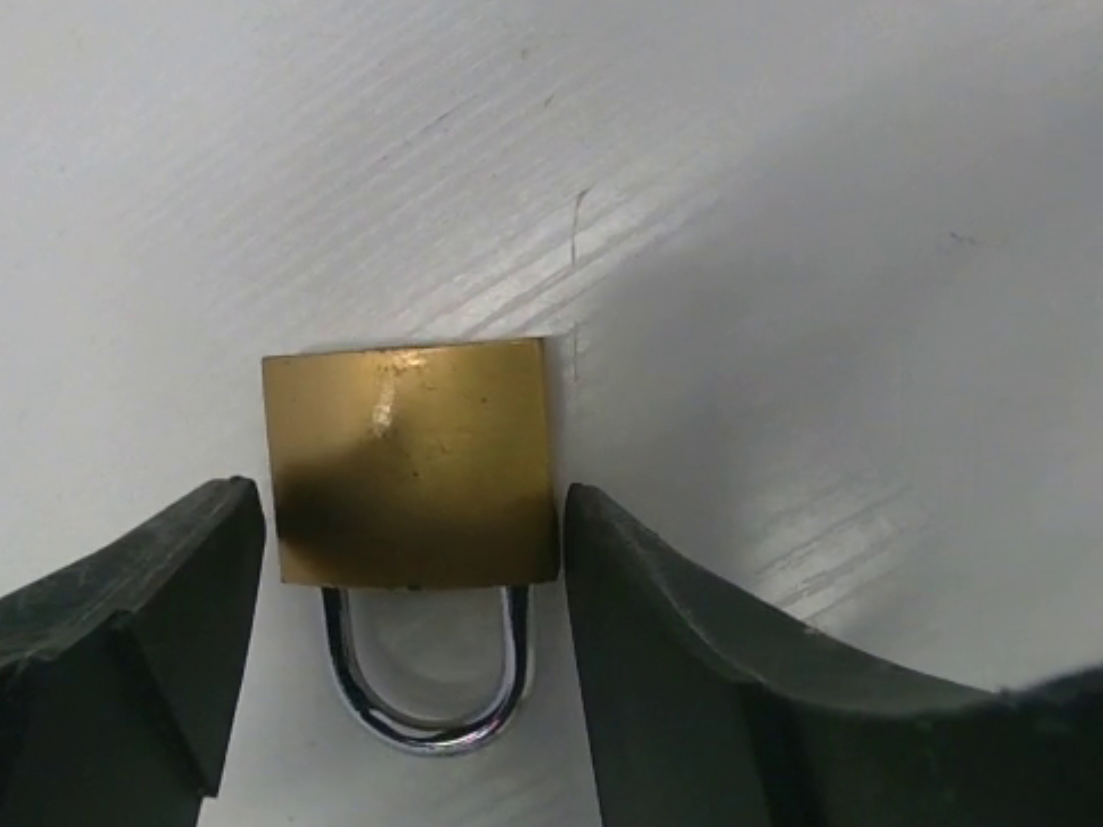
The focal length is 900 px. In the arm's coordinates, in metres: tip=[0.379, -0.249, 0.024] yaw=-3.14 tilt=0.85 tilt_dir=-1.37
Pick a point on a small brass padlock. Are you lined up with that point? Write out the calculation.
Small brass padlock: pixel (409, 449)
Spot straight below the gripper: (408, 497)
Offset right in the picture ≈ 0.000 m
Offset up in the picture ≈ 0.008 m
Picture right, in the arm's axes = (cos(yaw), sin(yaw)) = (cos(-3.14), sin(-3.14)) = (-1.000, -0.002)
Picture up, in the arm's axes = (-sin(yaw), cos(yaw)) = (0.002, -1.000)
Move = offset right * picture right + offset up * picture up = 0.000 * (-1.000, -0.002) + 0.008 * (0.002, -1.000) = (0.000, -0.008) m
New position = tip + move = (0.379, -0.249) + (0.000, -0.008) = (0.379, -0.257) m
Distance to move = sqrt(0.000^2 + (-0.008)^2) = 0.008 m
Lined up (within 0.02 m)? 0.008 < 0.02, so yes
